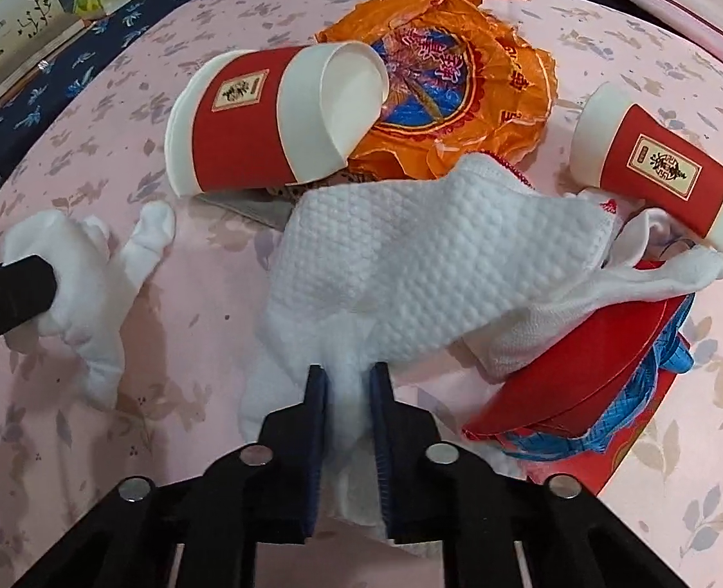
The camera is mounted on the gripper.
Which is closer to the camera if you compare the point at (525, 198) and the point at (616, 69)? Use a full sentence.
=> In this photo, of the point at (525, 198) and the point at (616, 69), the one closer to the camera is the point at (525, 198).
If I drew a straight line from the point at (525, 198) to the point at (637, 184), how long would it be? Use a full sentence.
=> The distance from the point at (525, 198) to the point at (637, 184) is 6.8 cm.
Give me the range from the camera to the point at (635, 33). Use a full sentence.
=> From the viewpoint of this photo, the point at (635, 33) is 23.4 cm away.
distance from camera to the point at (637, 184)? Use a full sentence.
=> Looking through the camera, the point at (637, 184) is about 11.5 cm away.
